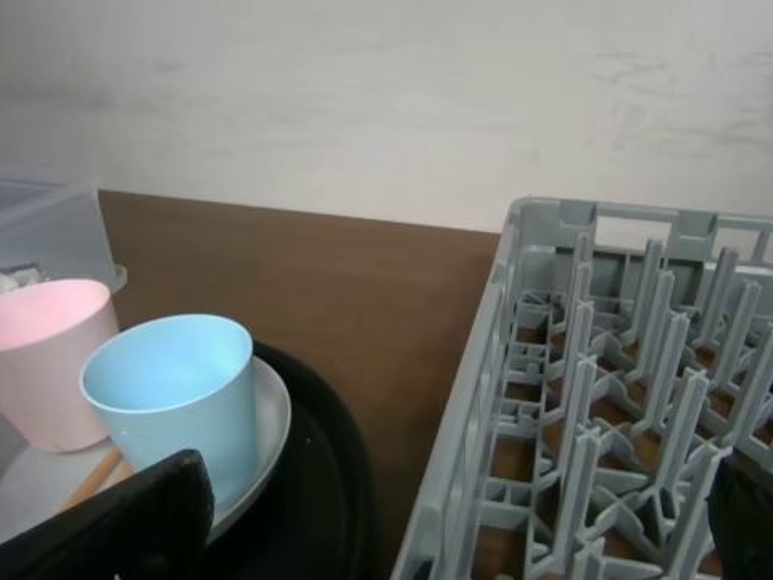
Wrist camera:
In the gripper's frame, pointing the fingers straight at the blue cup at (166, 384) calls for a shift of 6 in left and 4 in down.
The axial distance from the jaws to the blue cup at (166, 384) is 7 in.
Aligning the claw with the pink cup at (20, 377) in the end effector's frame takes 9 in left and 3 in down.
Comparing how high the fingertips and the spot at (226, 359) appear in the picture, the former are lower.
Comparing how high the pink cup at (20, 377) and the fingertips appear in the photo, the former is higher.
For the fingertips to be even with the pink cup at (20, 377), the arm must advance 6 in.
